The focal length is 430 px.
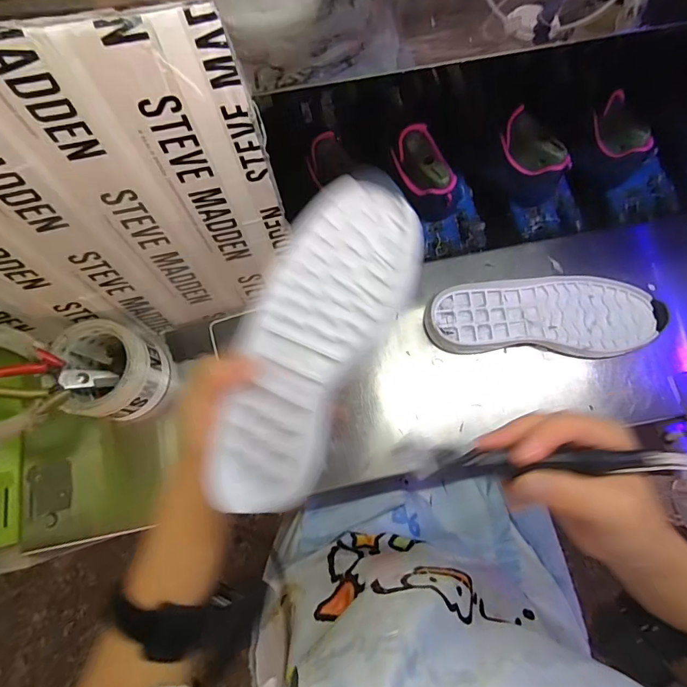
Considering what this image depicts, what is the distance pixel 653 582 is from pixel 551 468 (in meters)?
0.117

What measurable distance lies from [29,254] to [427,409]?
0.410 metres

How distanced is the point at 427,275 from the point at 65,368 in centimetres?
41.3

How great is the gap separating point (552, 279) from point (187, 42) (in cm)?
44.8

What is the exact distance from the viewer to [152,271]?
426 millimetres

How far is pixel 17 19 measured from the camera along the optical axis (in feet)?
0.742

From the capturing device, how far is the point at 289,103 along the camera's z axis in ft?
1.943

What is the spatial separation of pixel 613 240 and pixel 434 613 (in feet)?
1.671

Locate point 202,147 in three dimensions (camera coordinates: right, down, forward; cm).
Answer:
(-9.9, -14.1, 30.7)

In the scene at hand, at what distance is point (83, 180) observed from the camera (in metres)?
0.317

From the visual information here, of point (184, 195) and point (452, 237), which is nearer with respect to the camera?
point (184, 195)

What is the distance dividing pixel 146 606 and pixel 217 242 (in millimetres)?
292

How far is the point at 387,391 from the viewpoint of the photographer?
0.500 meters

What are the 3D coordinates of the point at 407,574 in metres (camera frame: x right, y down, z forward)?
(0.055, 0.191, 0.363)

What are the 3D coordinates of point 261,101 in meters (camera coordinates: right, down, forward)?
(-0.112, -0.337, 0.589)

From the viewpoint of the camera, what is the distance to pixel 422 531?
21.35 inches

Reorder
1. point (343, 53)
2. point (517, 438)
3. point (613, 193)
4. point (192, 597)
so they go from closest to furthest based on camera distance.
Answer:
point (517, 438) → point (192, 597) → point (613, 193) → point (343, 53)

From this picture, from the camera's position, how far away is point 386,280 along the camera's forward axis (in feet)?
0.882

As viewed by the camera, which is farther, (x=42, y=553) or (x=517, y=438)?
(x=42, y=553)

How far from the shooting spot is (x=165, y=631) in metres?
0.317

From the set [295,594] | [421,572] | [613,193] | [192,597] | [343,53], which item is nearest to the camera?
[192,597]

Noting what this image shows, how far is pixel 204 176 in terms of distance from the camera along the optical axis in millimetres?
331
